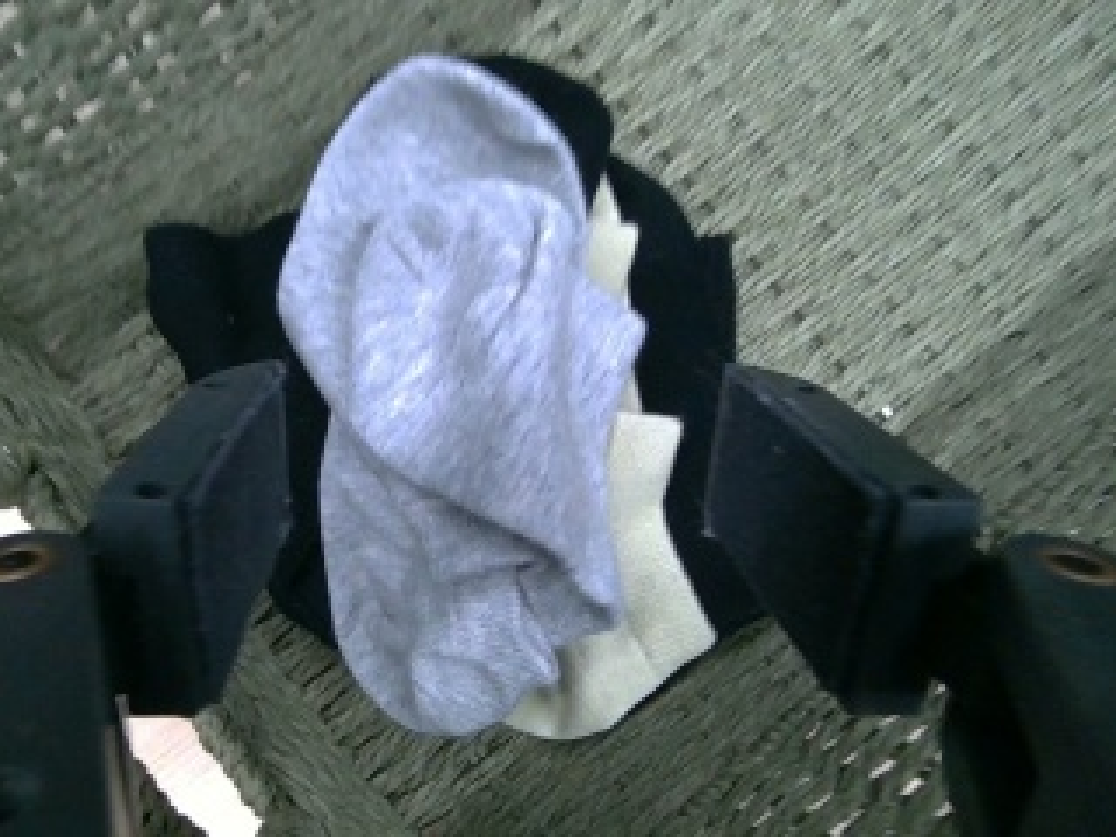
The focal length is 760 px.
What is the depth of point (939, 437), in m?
0.22
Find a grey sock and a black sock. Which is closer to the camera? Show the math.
Grey sock: pixel (465, 399), depth: about 15.7 cm
Black sock: pixel (692, 294), depth: about 21.0 cm
Depths: 15.7 < 21.0
Closer: grey sock
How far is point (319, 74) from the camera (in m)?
0.23
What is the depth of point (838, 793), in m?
0.18
